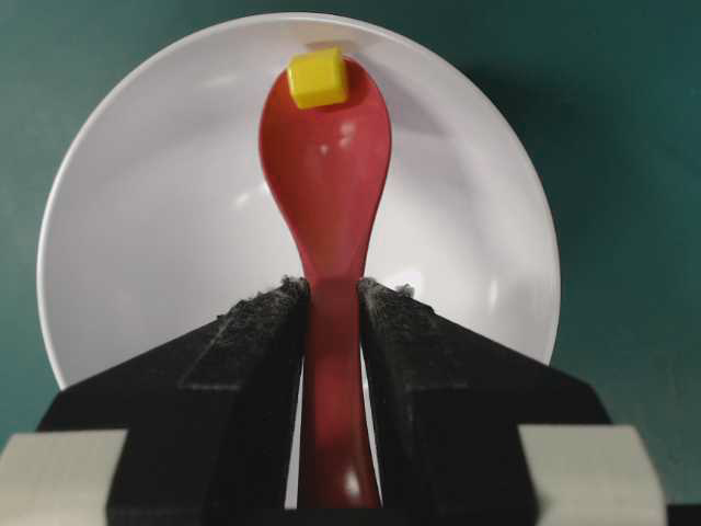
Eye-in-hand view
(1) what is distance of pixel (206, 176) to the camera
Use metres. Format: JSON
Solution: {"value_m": 0.250}
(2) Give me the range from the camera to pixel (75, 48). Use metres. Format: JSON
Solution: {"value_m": 0.282}
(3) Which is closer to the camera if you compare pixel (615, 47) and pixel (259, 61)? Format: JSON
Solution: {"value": "pixel (259, 61)"}
